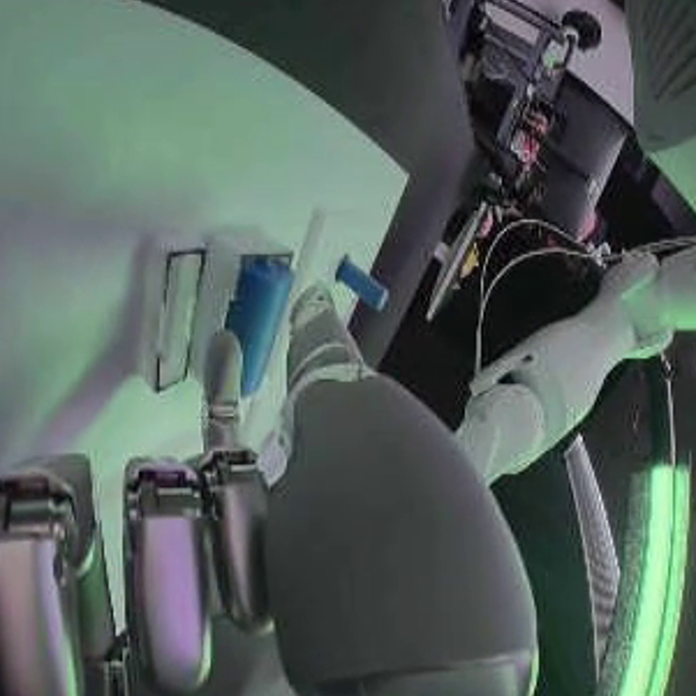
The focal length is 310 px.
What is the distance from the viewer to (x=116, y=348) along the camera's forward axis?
10.5 centimetres

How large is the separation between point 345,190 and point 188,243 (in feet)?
0.44

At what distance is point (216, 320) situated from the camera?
0.14 meters

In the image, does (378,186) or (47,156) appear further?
(378,186)

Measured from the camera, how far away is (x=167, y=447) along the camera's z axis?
16.1 cm

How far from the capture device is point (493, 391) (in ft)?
1.18

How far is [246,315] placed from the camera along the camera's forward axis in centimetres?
14.1

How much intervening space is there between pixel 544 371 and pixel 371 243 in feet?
0.82

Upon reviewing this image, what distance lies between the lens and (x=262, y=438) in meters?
0.29

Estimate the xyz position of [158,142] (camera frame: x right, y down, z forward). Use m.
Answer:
(-0.062, -0.062, 0.088)

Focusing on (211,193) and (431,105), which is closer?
(211,193)

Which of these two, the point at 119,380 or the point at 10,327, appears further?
the point at 119,380

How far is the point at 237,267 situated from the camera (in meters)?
0.13

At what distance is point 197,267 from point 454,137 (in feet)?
1.39

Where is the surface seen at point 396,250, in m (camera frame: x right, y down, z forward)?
(0.066, -0.105, 0.417)

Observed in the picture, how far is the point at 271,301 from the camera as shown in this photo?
0.14 m

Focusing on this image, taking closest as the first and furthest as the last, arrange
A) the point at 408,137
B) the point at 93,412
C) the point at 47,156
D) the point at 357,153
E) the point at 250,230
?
the point at 47,156
the point at 93,412
the point at 250,230
the point at 357,153
the point at 408,137

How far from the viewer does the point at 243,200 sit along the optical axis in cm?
14.0

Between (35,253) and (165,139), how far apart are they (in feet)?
0.18

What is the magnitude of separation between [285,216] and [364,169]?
3.49 inches

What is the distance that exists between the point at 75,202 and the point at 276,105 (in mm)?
94

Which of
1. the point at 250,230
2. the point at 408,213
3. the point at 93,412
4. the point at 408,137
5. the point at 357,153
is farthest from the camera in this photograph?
the point at 408,213

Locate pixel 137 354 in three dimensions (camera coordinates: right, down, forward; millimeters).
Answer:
(-92, -1, 116)
